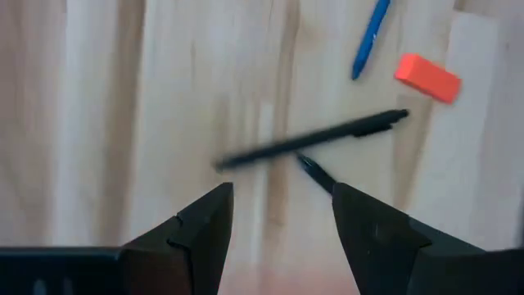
Robot, is the blue pen at (366, 41) under 20 cm from your finger tips? (yes/no)

Yes

If I want the fingers aimed exactly at the black pen at (373, 124), how do I shift them without going forward?

It needs 7.0 cm to the right and 0.7 cm up.

Tell me which way, left or right, the TCP should go for the orange eraser.

It's right for the orange eraser.

How far must you still advance to be level with the black pen at (373, 124)?

9.2 cm more.

In the direction the gripper is pointing, how far off is the orange eraser?

Close to 10.6 cm.

